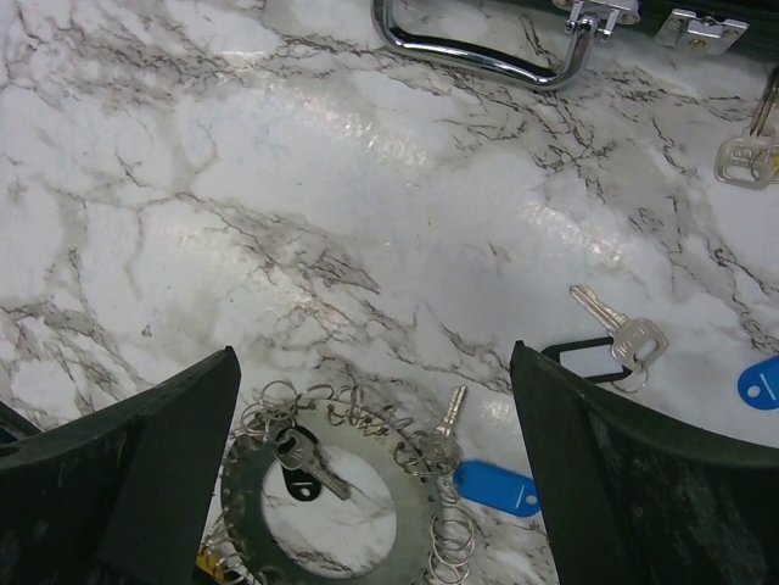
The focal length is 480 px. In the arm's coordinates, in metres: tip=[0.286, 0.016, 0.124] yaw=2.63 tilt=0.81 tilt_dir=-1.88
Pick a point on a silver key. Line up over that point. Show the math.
Silver key: pixel (634, 334)
Going straight down, the gripper lands at: (426, 315)
Offset right in the image ≈ 0.103 m
Offset up in the image ≈ -0.008 m
Image right, in the arm's axes = (cos(yaw), sin(yaw)) = (cos(2.63), sin(2.63)) = (-0.872, 0.490)
Image up, in the arm's axes = (-sin(yaw), cos(yaw)) = (-0.490, -0.872)
Move = offset right · image right + offset up · image up = 0.103 · (-0.872, 0.490) + (-0.008) · (-0.490, -0.872) = (-0.086, 0.057) m
Target = tip + move = (0.286, 0.016) + (-0.086, 0.057) = (0.200, 0.073) m
Length of the move = √((-0.086)² + 0.057²) = 0.103 m
Lined up before moving (within 0.02 m)? 0.103 ≥ 0.02, so no
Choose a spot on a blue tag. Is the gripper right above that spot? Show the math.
Blue tag: pixel (499, 488)
Going straight down, the gripper lands at: (426, 315)
Offset right in the image ≈ 0.038 m
Offset up in the image ≈ -0.093 m
Image right, in the arm's axes = (cos(yaw), sin(yaw)) = (cos(2.63), sin(2.63)) = (-0.872, 0.490)
Image up, in the arm's axes = (-sin(yaw), cos(yaw)) = (-0.490, -0.872)
Move = offset right · image right + offset up · image up = 0.038 · (-0.872, 0.490) + (-0.093) · (-0.490, -0.872) = (0.012, 0.100) m
Target = tip + move = (0.286, 0.016) + (0.012, 0.100) = (0.298, 0.116) m
Length of the move = √(0.012² + 0.100²) = 0.101 m
Lined up (within 0.02 m)? 0.101 ≥ 0.02, so no
